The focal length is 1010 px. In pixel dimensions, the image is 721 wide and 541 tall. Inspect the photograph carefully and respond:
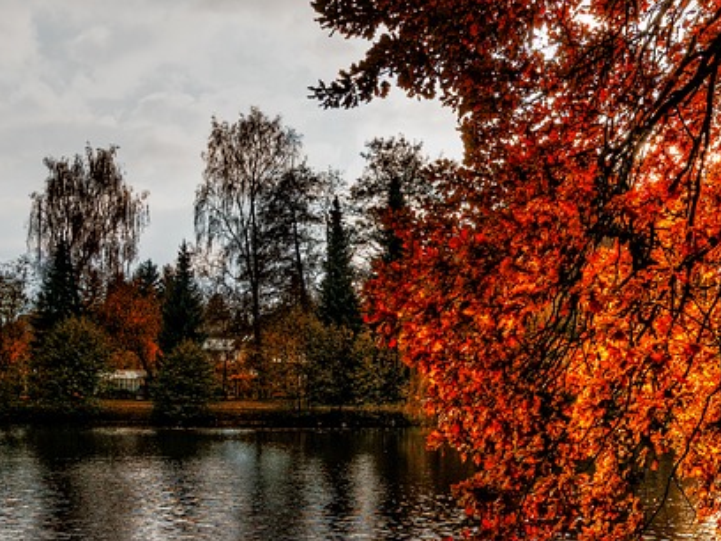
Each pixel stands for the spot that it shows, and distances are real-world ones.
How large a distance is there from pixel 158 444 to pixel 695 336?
40.5 meters

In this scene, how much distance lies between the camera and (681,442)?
8.26 meters

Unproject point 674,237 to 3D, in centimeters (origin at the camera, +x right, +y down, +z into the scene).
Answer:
(259, -28, 802)

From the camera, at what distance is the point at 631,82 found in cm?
703

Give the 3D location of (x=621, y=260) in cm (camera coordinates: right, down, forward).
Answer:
(204, -8, 765)

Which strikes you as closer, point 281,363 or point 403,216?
point 403,216

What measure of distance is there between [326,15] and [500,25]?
3.98 ft

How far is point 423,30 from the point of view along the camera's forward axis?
22.4 feet

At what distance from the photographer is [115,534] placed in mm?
23149

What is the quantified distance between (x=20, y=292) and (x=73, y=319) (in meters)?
9.28

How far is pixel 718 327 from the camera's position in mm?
8444

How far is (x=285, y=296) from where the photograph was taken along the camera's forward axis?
6034cm

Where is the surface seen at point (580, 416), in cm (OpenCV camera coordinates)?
(174, 114, 766)

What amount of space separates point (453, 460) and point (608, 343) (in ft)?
102

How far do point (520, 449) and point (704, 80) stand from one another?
301 cm

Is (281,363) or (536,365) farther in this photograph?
(281,363)

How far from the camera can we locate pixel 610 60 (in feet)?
22.8

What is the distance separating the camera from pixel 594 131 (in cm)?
703

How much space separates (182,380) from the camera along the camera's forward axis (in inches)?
2293

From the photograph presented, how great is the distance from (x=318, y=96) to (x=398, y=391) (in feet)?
163
